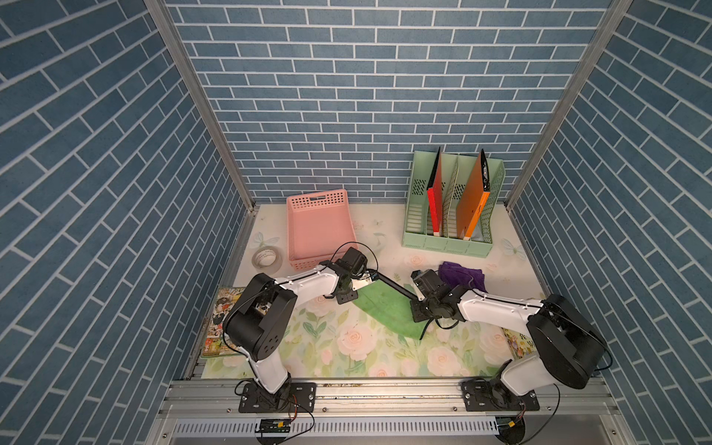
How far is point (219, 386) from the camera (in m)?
0.779
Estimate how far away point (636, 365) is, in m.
0.688
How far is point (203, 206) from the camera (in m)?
0.929
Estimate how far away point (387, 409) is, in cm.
74.2
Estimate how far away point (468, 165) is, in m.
1.047
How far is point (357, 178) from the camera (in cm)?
117.4
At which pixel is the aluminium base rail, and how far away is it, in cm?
(394, 411), 73.6 cm
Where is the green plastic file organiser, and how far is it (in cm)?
(454, 198), 117.9 cm
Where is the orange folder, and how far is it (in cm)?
(473, 201), 86.4 cm
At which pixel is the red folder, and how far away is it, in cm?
(435, 183), 87.4 cm
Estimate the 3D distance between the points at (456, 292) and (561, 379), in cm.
25.3
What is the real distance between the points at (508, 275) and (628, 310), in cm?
34.0
